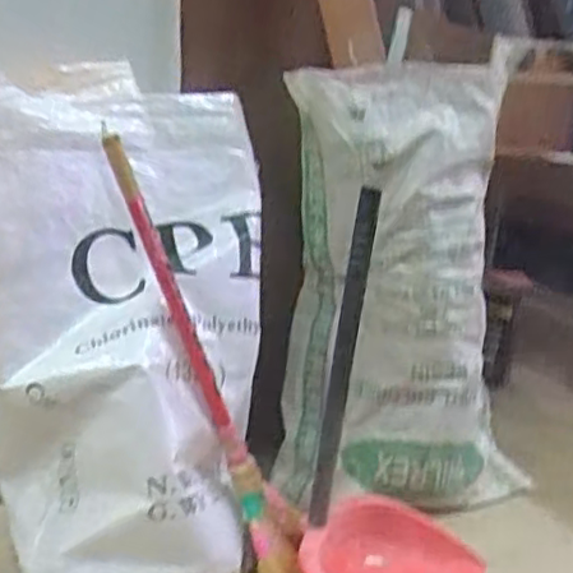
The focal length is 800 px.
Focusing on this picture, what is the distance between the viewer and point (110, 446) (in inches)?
40.67

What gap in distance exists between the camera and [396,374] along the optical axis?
52.36 inches

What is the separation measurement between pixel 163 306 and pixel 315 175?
389mm

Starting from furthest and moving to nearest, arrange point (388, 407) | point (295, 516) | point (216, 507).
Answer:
point (388, 407) → point (295, 516) → point (216, 507)

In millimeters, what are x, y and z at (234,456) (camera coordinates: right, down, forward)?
(-74, 241, 1124)

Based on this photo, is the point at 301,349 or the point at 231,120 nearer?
the point at 231,120

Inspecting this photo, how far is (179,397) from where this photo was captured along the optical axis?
1.09 metres

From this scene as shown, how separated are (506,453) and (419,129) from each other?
0.66m

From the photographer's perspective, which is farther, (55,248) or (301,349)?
(301,349)

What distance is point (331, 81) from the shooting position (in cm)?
122.2

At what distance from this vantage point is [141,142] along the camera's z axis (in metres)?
1.18

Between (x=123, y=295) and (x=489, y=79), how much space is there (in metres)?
0.67

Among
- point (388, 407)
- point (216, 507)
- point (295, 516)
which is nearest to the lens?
point (216, 507)

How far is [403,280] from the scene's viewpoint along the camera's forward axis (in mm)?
1297

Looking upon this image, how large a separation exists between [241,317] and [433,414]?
390 mm

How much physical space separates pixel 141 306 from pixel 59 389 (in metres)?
0.15

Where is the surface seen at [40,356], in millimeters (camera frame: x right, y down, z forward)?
(-323, 92, 1033)

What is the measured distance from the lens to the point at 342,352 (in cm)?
133.7

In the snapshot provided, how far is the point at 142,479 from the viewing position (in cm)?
99.6

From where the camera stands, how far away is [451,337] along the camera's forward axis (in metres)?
1.33

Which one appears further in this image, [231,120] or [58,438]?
[231,120]

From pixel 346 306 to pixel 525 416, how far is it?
0.64 metres

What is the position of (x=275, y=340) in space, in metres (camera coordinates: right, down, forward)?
(-0.020, 0.095, 1.408)
